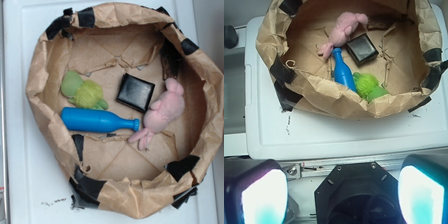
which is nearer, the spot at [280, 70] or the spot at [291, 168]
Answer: the spot at [280, 70]
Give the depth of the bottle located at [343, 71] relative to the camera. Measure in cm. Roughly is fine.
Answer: 28 cm
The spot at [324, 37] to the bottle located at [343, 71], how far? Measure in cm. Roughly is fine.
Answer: 9 cm
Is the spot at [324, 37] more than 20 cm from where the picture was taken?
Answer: yep
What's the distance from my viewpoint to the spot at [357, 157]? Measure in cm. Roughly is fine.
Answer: 30 cm
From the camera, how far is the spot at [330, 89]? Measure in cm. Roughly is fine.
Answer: 19 cm
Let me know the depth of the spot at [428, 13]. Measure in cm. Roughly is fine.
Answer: 20 cm
